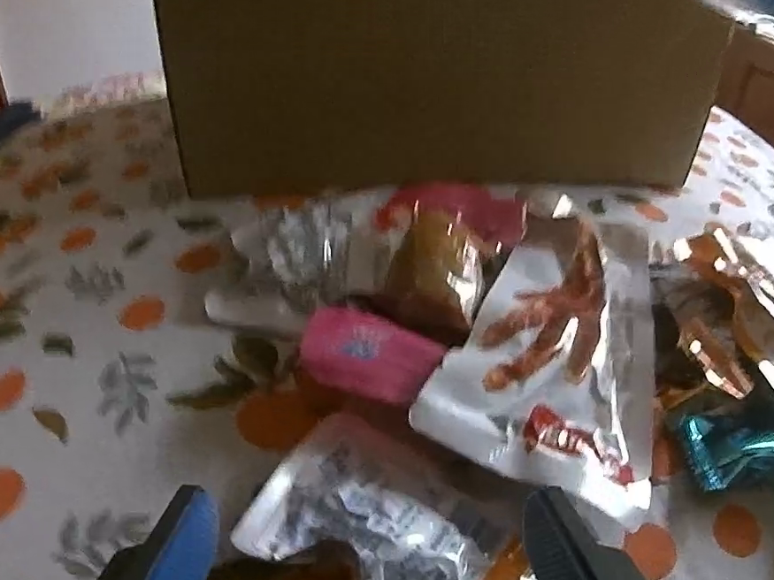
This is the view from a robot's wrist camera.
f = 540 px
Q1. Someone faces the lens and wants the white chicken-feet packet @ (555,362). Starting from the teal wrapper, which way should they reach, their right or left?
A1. right

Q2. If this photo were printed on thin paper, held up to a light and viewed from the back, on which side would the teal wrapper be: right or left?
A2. left

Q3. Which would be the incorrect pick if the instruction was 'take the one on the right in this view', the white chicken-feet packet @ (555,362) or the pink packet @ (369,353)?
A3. the pink packet

